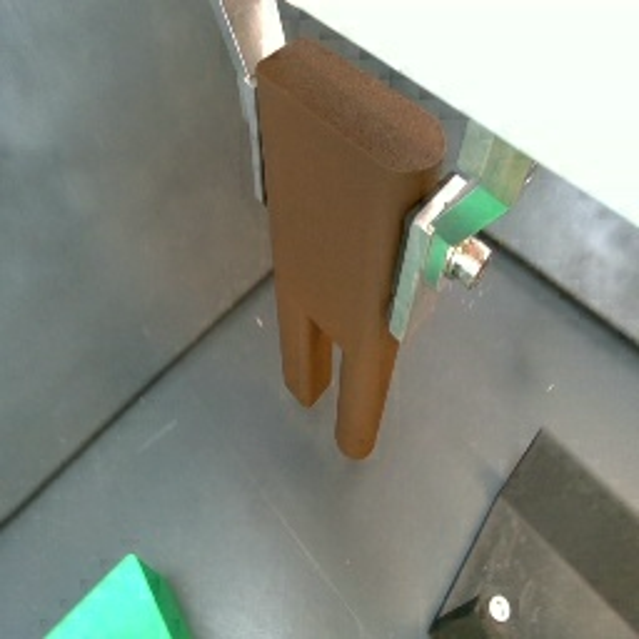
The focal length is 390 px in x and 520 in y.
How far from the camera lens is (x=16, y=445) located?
235mm

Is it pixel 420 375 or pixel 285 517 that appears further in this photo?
pixel 420 375

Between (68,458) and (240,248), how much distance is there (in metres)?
0.160

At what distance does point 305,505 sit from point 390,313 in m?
0.144

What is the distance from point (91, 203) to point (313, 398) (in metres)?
0.172

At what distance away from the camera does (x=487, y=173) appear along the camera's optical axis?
0.303 ft

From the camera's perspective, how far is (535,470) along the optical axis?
232 millimetres

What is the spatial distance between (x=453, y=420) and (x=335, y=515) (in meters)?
0.097

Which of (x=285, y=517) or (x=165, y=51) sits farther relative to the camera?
(x=165, y=51)

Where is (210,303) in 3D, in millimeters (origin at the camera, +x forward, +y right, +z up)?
(296, -77, 11)

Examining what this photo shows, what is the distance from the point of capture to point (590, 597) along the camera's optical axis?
218mm

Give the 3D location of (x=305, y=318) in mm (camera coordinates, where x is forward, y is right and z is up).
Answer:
(186, -3, 1)

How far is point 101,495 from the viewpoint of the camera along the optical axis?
0.249 metres

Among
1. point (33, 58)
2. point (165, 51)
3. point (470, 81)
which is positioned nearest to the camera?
point (470, 81)

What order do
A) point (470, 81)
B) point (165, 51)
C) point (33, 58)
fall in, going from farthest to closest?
1. point (165, 51)
2. point (33, 58)
3. point (470, 81)

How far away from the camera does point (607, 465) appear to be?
0.851 feet

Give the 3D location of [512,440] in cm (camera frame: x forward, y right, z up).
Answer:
(26.7, 13.8, -6.1)

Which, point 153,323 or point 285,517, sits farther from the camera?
point 153,323

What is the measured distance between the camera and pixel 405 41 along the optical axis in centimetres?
7.8

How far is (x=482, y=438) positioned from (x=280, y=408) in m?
0.141

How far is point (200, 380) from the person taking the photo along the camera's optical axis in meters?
0.286

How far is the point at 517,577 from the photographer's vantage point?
0.729 feet

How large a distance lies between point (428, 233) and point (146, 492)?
224 mm
